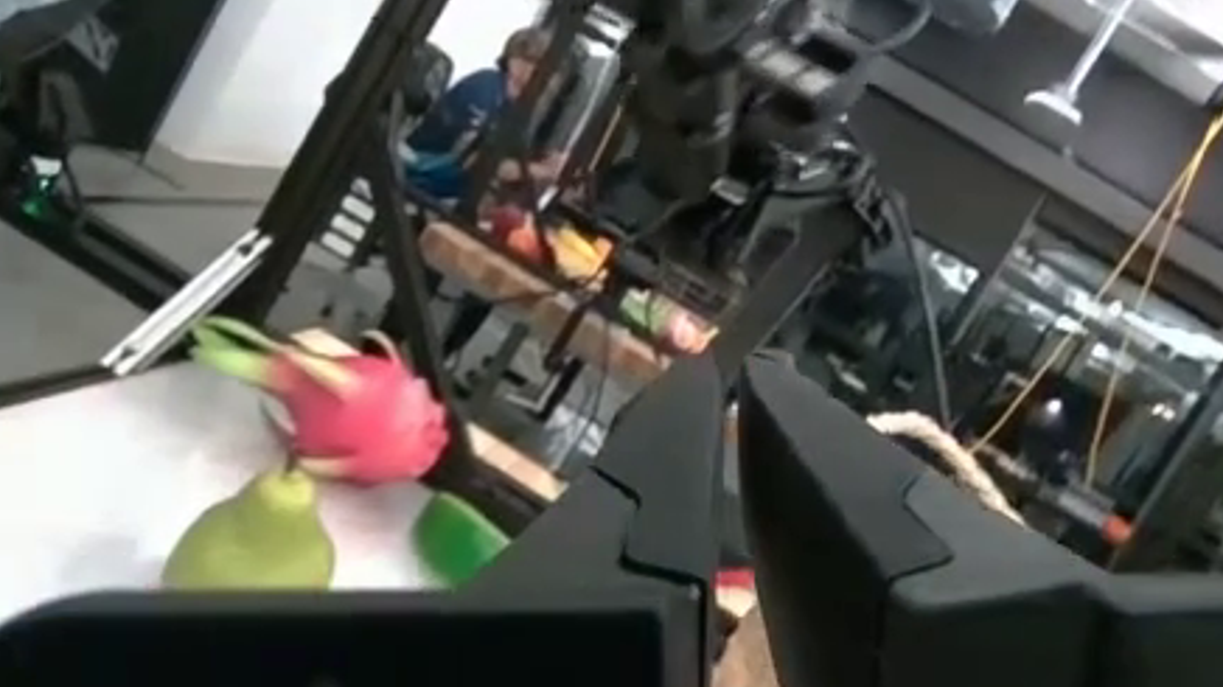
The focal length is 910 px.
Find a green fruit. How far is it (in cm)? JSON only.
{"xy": [256, 545], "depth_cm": 43.5}
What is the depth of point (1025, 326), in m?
3.96
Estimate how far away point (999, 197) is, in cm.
396.9
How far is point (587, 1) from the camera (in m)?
0.46
